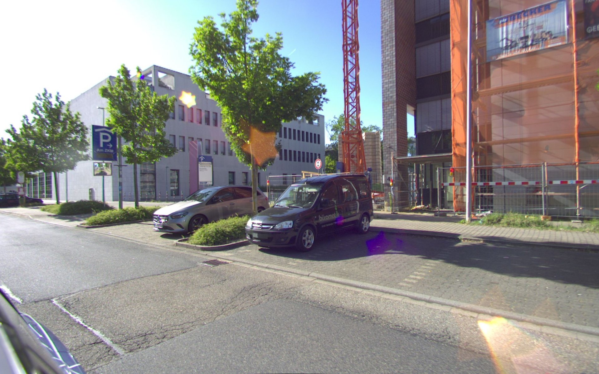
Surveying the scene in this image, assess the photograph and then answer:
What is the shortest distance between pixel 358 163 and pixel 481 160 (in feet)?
22.0

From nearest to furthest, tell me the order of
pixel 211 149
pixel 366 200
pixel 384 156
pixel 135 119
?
pixel 366 200
pixel 135 119
pixel 384 156
pixel 211 149

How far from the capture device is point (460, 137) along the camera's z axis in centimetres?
1658

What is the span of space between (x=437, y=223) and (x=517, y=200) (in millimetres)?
4922

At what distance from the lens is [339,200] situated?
922cm

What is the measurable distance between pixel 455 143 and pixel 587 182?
690 cm

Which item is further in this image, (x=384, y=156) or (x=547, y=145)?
(x=384, y=156)

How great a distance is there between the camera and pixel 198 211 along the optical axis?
10.1 meters

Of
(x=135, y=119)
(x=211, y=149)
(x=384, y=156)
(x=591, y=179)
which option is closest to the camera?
(x=591, y=179)

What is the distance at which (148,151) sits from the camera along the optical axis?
14542 mm

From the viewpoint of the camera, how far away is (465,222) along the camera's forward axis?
1006 cm

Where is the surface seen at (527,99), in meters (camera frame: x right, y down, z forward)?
(9.16, -3.30, 12.25)

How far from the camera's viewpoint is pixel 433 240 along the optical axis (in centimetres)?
793

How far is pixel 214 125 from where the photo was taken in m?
51.6

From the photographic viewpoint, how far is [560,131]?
11.6 metres

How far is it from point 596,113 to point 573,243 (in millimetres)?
7282

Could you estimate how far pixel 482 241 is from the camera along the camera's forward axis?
7.52 meters

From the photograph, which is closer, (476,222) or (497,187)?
(476,222)

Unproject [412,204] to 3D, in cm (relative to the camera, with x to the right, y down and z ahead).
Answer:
(631, 97, 1665)

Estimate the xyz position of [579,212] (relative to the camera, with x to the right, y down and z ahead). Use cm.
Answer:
(1032, 94, 1129)

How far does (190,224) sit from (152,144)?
7.62 meters

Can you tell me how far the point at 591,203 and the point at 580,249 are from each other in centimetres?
674

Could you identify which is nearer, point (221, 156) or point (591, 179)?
point (591, 179)
